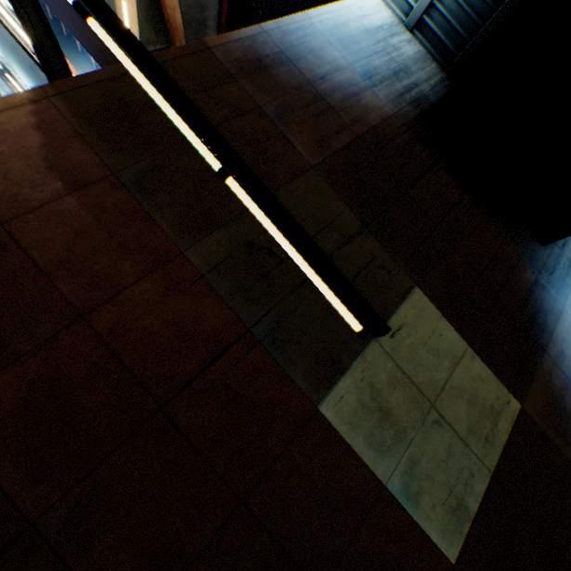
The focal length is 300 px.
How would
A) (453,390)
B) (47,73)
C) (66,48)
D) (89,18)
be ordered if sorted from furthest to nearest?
(66,48) > (47,73) > (453,390) > (89,18)

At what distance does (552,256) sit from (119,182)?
970cm

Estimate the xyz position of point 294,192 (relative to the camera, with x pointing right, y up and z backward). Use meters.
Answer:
(0.16, 1.67, -5.36)

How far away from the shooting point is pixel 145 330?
3877 millimetres

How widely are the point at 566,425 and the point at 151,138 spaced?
367 inches

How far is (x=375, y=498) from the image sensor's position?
4268mm

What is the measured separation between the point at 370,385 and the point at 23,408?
448 centimetres

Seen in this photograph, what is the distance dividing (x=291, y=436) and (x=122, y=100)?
5.74m

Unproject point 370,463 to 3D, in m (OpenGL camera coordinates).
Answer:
(1.24, -2.59, -4.39)

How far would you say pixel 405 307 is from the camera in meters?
5.46

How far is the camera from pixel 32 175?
3.95 metres

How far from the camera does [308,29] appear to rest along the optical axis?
688cm

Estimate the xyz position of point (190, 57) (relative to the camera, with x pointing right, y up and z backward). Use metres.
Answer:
(-1.75, 4.21, -5.46)

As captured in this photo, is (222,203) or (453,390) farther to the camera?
(453,390)

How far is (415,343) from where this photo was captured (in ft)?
17.4

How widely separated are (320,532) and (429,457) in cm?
207

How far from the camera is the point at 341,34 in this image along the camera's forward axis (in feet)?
23.8

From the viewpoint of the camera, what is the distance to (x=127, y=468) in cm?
340

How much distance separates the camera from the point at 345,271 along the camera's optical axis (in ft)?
17.2

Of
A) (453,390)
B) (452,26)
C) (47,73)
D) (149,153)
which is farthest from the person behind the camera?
(452,26)

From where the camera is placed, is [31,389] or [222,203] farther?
[222,203]

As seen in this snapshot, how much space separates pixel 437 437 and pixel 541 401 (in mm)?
2771

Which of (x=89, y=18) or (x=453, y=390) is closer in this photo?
(x=89, y=18)
